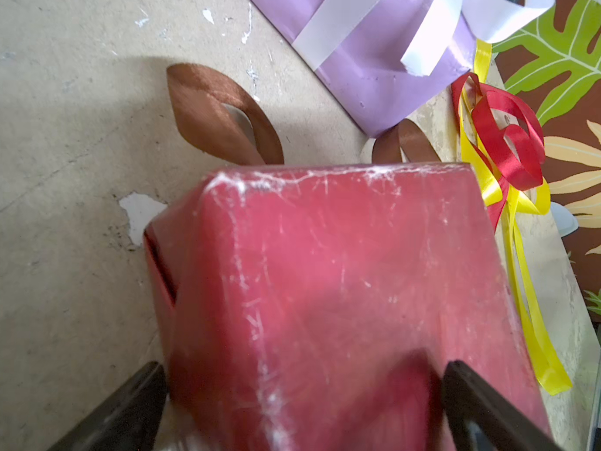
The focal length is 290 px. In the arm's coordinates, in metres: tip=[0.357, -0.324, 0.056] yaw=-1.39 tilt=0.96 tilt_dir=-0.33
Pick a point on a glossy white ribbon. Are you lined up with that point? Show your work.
Glossy white ribbon: at (494, 16)
Spot straight below the gripper: (307, 379)
Gap right in the image ≈ 0.087 m
Gap up in the image ≈ 0.159 m
Image right, in the arm's axes = (cos(yaw), sin(yaw)) = (cos(-1.39), sin(-1.39)) = (0.180, -0.984)
Image up, in the arm's axes = (-sin(yaw), cos(yaw)) = (0.984, 0.180)
Move = gap right × image right + gap up × image up = 0.087 × (0.180, -0.984) + 0.159 × (0.984, 0.180) = (0.172, -0.057) m
Target = tip + move = (0.357, -0.324) + (0.172, -0.057) = (0.529, -0.381) m
Length of the move = √(0.172² + (-0.057)²) = 0.181 m
Lined up (within 0.02 m)? 0.181 ≥ 0.02, so no
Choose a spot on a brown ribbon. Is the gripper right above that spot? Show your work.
Brown ribbon: at (203, 89)
Spot straight below the gripper: (307, 379)
Gap right in the image ≈ -0.036 m
Gap up in the image ≈ 0.112 m
Image right, in the arm's axes = (cos(yaw), sin(yaw)) = (cos(-1.39), sin(-1.39)) = (0.180, -0.984)
Image up, in the arm's axes = (-sin(yaw), cos(yaw)) = (0.984, 0.180)
Move = gap right × image right + gap up × image up = -0.036 × (0.180, -0.984) + 0.112 × (0.984, 0.180) = (0.104, 0.056) m
Target = tip + move = (0.357, -0.324) + (0.104, 0.056) = (0.461, -0.268) m
Length of the move = √(0.104² + 0.056²) = 0.118 m
Lined up (within 0.02 m)? 0.118 ≥ 0.02, so no
